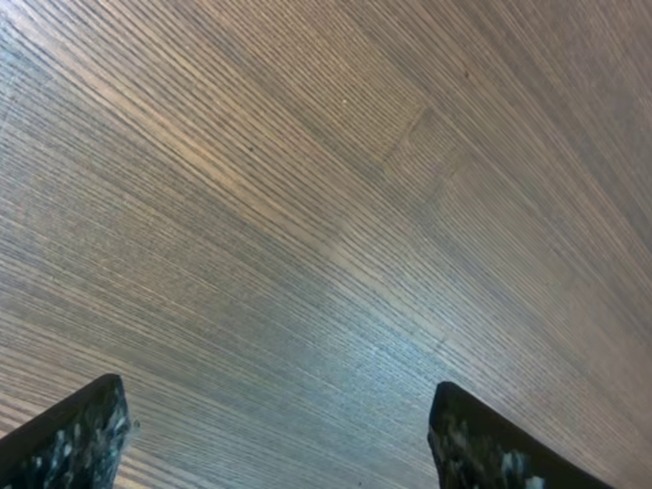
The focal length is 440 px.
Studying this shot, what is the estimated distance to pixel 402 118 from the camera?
0.740ft

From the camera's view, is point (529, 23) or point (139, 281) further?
point (529, 23)

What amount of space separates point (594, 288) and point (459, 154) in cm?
16.0

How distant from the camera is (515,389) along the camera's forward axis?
12.25 inches

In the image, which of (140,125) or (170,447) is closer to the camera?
(140,125)

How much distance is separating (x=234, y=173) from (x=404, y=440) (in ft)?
0.64

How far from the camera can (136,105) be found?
0.17 meters

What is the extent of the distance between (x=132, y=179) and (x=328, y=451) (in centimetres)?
18.3

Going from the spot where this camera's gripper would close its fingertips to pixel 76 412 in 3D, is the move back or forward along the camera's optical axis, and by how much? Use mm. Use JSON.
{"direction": "back", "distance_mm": 23}

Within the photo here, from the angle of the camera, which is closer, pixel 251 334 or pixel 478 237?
pixel 251 334

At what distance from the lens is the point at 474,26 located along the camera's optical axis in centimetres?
23.3

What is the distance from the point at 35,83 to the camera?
0.15 m

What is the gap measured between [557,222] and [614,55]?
0.344 feet

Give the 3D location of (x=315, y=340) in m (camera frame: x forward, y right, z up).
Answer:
(0.231, -0.006, -0.050)

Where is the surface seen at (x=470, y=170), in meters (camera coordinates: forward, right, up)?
(0.252, 0.079, 0.041)

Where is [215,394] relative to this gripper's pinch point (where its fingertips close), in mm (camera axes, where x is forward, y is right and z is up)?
(118, -45, -40)

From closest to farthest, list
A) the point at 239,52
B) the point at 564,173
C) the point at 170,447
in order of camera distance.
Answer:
the point at 239,52 → the point at 170,447 → the point at 564,173

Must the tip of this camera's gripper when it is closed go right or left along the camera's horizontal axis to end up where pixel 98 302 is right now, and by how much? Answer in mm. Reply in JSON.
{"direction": "left", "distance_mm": 87}

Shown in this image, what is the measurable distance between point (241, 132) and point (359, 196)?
0.07 m

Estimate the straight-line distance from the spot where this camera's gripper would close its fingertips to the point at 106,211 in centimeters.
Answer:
12.2

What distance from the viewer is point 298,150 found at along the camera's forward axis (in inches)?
8.05

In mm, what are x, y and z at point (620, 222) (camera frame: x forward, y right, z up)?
(320, 201, 15)

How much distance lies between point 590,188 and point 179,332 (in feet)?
0.88

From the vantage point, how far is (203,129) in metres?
0.18

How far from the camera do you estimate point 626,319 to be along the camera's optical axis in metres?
0.35

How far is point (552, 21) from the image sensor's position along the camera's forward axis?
0.25 meters

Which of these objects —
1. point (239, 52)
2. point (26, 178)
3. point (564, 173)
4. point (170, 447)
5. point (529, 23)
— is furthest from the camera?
point (564, 173)
